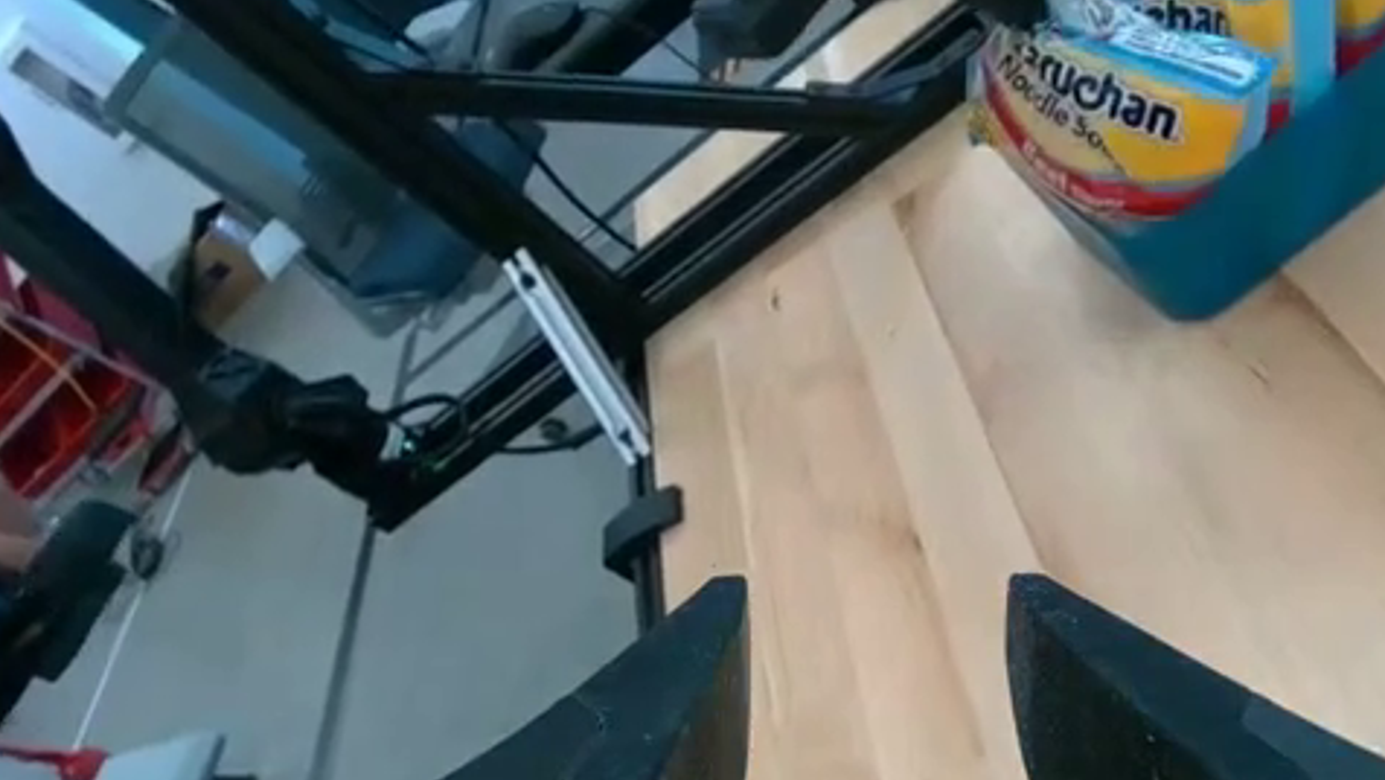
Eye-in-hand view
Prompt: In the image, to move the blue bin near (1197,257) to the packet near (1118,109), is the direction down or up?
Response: up

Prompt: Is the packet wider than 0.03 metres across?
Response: Yes

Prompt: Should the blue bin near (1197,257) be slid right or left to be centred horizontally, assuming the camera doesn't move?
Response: left

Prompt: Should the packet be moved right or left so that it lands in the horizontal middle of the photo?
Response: left

